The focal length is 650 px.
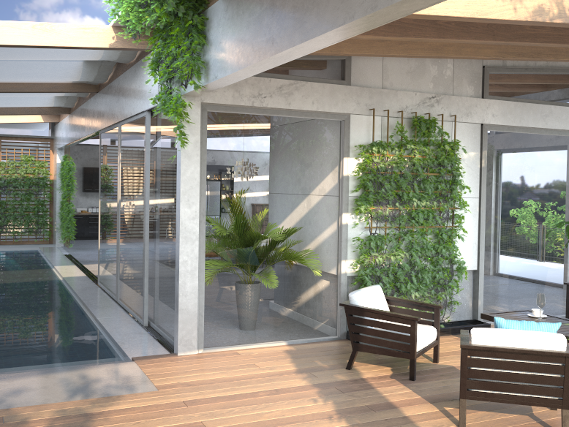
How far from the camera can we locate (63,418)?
4.94 metres

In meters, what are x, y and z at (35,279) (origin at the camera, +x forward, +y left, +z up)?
(12.47, 4.76, -1.26)

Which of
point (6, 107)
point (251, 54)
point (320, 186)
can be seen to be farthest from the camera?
point (6, 107)

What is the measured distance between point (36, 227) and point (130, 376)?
1385cm

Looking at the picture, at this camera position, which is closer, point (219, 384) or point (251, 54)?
point (251, 54)

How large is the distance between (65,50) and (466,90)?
5.15 metres

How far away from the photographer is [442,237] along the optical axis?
7.93 metres

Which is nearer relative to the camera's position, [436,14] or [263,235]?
[436,14]

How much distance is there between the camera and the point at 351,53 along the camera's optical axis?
6.94 metres

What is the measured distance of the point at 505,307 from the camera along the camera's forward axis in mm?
8742

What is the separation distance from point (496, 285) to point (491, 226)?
805 millimetres

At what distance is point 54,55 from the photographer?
27.5 feet

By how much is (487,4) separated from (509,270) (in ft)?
14.2

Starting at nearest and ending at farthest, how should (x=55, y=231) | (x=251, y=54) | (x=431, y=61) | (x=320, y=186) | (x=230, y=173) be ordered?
1. (x=251, y=54)
2. (x=230, y=173)
3. (x=320, y=186)
4. (x=431, y=61)
5. (x=55, y=231)

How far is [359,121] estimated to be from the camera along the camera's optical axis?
764 centimetres

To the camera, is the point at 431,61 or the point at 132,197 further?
the point at 132,197

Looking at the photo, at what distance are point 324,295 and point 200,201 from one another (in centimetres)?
187

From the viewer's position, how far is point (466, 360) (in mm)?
4837

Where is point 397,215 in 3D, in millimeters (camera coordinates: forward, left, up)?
(7723, -1347, -21)

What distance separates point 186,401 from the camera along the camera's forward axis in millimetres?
5372

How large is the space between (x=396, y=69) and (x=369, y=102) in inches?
23.0

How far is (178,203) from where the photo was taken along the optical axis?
681cm

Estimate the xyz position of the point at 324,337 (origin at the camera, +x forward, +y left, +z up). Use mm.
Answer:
(7592, -465, -1445)
